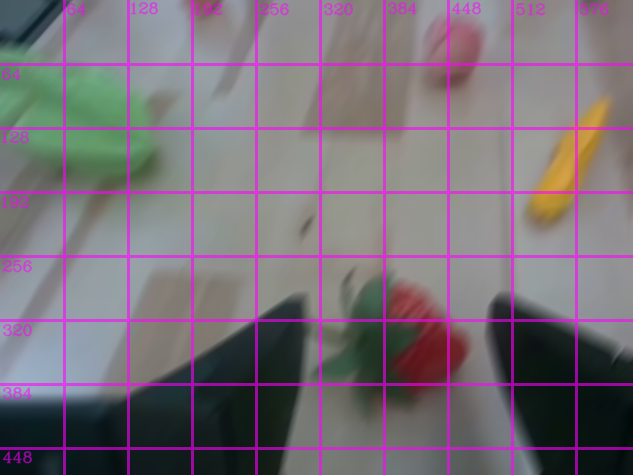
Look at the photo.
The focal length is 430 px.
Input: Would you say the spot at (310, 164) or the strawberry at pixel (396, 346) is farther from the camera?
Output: the spot at (310, 164)
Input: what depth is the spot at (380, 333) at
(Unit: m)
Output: 0.110 metres
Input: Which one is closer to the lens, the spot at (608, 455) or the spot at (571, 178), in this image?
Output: the spot at (608, 455)
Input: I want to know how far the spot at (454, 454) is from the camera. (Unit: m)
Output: 0.116 metres
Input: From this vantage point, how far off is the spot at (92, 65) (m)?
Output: 0.255 metres
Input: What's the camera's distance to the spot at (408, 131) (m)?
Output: 0.188 metres
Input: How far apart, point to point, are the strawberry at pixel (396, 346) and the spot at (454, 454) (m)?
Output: 0.038 metres
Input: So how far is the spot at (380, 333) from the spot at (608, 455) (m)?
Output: 0.058 metres
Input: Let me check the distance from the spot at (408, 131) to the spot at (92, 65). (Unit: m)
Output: 0.186 metres
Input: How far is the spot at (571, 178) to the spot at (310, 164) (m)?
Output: 0.104 metres
